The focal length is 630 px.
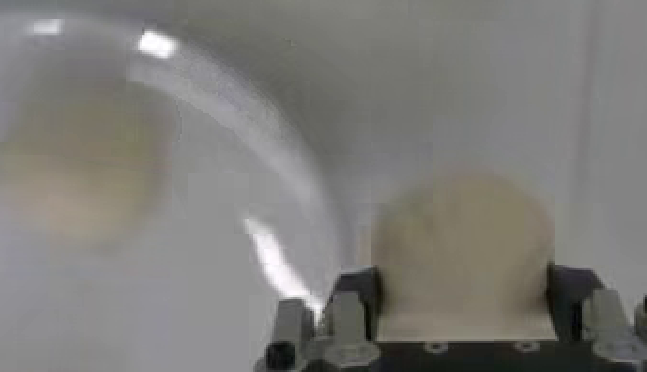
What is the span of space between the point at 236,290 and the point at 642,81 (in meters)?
0.376

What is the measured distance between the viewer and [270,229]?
0.415 metres

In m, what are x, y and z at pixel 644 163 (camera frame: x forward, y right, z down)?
(0.514, 0.280, -0.018)

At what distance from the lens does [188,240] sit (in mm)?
409

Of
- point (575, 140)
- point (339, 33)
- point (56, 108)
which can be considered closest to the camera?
point (56, 108)

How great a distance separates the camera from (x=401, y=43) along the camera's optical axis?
447 mm

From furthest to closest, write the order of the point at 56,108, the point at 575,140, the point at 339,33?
the point at 575,140, the point at 339,33, the point at 56,108

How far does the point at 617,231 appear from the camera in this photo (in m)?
0.507

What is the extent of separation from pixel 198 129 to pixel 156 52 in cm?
5.1

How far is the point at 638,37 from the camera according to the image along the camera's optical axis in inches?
19.93

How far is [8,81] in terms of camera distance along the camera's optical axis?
1.205 feet

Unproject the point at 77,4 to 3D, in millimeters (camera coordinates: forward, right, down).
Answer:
(389, -141, -106)

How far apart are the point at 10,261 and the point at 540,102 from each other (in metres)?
0.372

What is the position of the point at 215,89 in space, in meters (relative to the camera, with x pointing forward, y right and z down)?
(0.391, -0.063, -0.058)

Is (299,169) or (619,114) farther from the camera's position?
(619,114)

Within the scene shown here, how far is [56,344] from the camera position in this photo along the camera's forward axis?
1.291 ft

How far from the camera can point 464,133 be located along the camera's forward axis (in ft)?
1.525

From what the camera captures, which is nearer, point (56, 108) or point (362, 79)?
point (56, 108)

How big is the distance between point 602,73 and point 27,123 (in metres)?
0.416

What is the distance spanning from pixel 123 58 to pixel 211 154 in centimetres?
7.4

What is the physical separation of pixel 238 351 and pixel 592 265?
0.942 ft

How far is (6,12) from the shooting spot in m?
0.380

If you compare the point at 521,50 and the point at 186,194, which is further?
the point at 521,50
